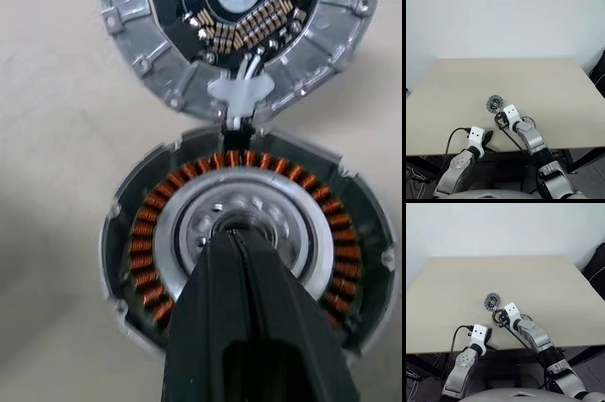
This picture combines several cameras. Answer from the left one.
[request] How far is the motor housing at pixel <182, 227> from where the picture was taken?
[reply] 11.5 centimetres.
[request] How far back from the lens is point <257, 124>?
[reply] 13.1 centimetres.
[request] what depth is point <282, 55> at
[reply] 12.2 centimetres.
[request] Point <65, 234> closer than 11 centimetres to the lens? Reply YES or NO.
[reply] NO.
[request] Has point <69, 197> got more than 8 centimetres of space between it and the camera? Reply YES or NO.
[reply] YES.
